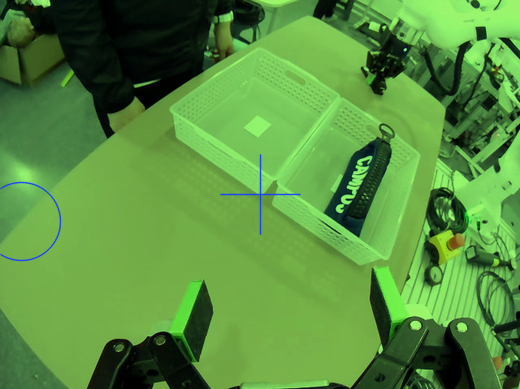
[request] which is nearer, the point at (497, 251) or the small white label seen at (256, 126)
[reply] the small white label seen at (256, 126)
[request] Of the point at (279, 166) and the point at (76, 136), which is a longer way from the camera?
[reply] the point at (76, 136)
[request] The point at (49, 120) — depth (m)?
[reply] 1.468 m
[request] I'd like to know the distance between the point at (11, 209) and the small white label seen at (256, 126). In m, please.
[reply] 1.475 m
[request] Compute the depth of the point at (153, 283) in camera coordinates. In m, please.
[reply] 0.394 m
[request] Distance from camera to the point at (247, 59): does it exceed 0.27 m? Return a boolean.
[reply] true
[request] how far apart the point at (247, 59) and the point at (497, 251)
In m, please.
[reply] 0.998 m
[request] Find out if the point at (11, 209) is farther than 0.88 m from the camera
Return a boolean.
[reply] true
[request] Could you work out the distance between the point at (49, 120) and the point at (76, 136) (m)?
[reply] 0.275 m
